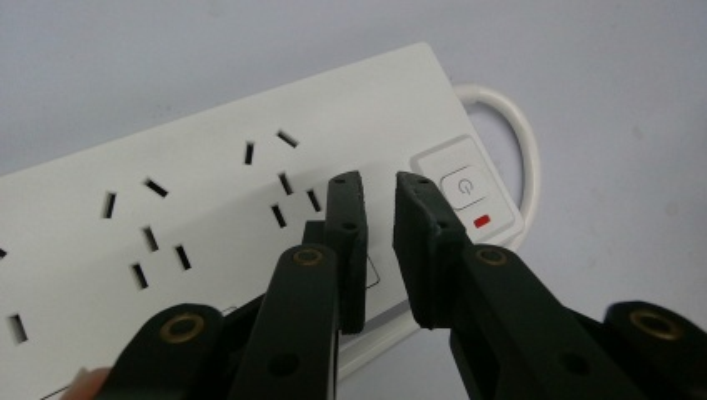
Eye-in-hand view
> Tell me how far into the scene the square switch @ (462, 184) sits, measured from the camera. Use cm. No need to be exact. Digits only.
13
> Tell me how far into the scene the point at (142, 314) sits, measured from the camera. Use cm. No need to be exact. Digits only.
10
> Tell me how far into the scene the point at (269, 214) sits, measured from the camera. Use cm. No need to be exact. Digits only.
11
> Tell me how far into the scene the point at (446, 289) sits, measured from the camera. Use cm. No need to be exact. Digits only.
7
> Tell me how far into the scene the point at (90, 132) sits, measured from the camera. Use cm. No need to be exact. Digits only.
13
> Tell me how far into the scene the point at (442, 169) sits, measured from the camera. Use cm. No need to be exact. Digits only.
13
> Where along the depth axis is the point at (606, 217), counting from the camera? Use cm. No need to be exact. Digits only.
18
